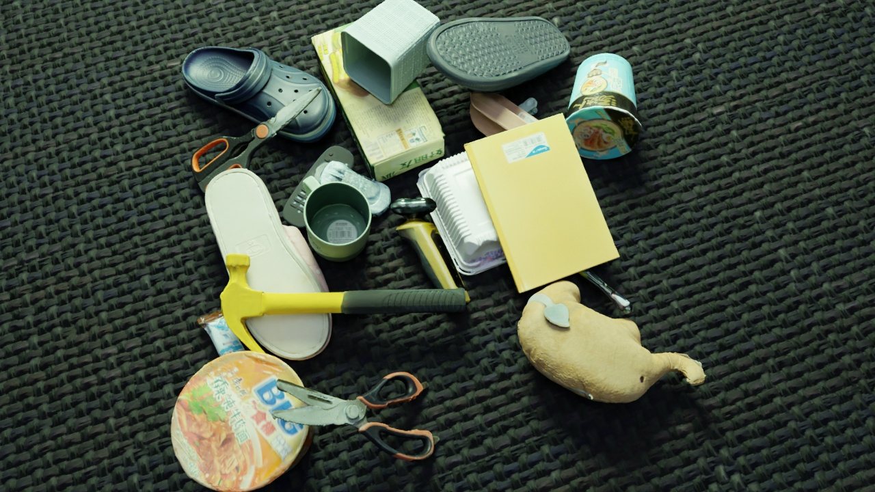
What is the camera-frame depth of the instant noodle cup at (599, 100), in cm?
88.8
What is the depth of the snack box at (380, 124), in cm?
91.5
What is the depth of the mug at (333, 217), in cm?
81.6
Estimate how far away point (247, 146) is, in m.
0.860
